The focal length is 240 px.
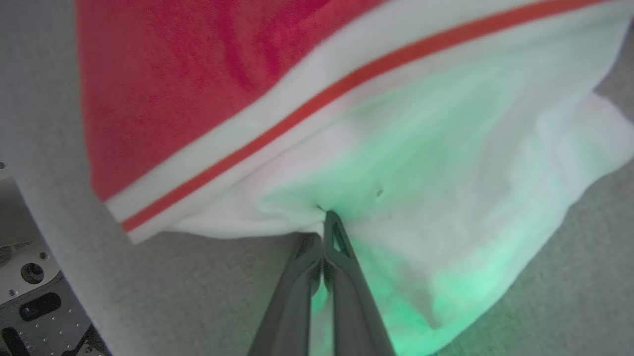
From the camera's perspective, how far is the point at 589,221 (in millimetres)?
84

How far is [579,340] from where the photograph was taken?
0.286 ft

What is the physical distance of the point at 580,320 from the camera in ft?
0.28
